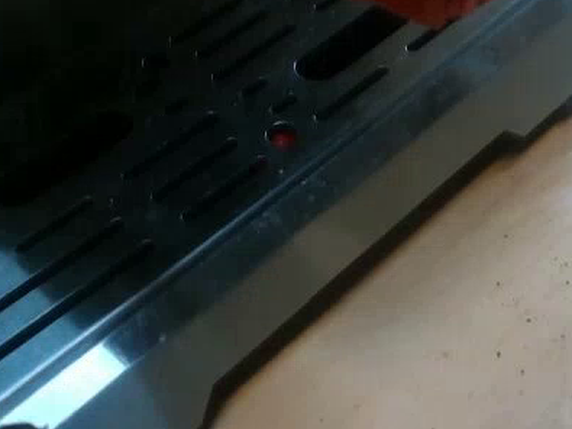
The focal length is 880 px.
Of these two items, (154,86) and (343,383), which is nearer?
(343,383)

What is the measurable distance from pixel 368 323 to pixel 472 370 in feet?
0.134

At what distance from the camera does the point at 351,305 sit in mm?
314

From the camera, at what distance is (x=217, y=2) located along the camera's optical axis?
358 millimetres

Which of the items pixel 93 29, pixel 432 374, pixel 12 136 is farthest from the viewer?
pixel 93 29

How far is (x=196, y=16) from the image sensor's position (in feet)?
1.154

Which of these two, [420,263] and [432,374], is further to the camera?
[420,263]

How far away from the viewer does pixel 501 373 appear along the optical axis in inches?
11.21

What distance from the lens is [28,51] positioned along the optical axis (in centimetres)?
33.1

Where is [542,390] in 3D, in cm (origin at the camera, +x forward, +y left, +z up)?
(27.8, -8.3, -5.7)

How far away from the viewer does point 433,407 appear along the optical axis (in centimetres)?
27.9

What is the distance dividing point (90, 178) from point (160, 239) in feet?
0.130

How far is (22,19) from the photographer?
1.066ft

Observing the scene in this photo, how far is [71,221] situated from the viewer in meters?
0.283

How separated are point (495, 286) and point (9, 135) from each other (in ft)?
0.588

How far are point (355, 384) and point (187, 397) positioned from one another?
2.32 inches

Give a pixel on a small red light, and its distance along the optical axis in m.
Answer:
(280, 135), 0.301 m

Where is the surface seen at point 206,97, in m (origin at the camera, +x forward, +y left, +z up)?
(0.316, 0.028, 0.041)
